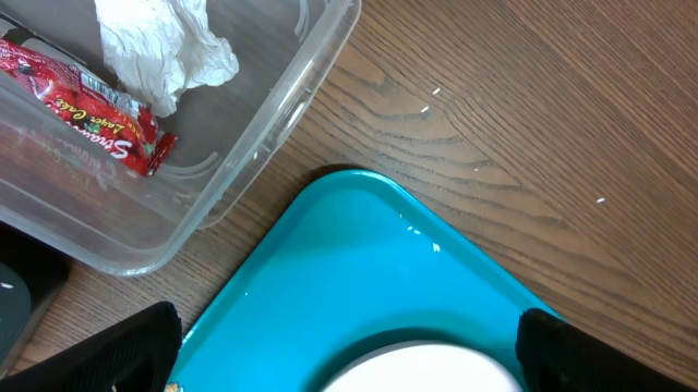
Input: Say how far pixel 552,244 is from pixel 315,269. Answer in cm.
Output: ~18.8 cm
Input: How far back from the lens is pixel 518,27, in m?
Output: ~0.247 m
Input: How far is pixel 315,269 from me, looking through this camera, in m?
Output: ~0.254 m
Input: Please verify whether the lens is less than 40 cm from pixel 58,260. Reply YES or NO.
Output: YES
